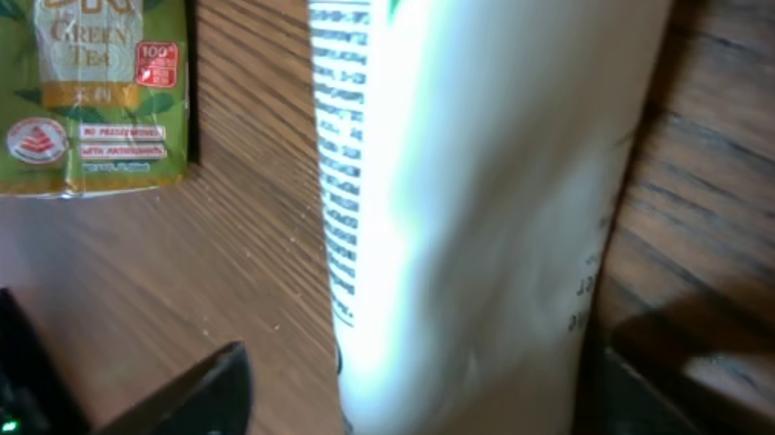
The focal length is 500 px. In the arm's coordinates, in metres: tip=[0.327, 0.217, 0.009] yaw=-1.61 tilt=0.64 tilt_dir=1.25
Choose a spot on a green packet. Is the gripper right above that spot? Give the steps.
Green packet: pixel (63, 23)
Where the gripper would land: (422, 371)
Offset right in the image ~ -0.116 m
Offset up in the image ~ 0.067 m
Image right, in the arm's axes = (cos(yaw), sin(yaw)) = (cos(-1.61), sin(-1.61)) = (-0.039, -0.999)
Image up, in the arm's axes = (-sin(yaw), cos(yaw)) = (0.999, -0.039)
Move = offset right * image right + offset up * image up = -0.116 * (-0.039, -0.999) + 0.067 * (0.999, -0.039) = (0.071, 0.113) m
New position = tip + move = (0.327, 0.217) + (0.071, 0.113) = (0.398, 0.330) m
Length of the move = sqrt(0.071**2 + 0.113**2) = 0.133 m
Lined up (within 0.02 m)? 0.133 >= 0.02, so no
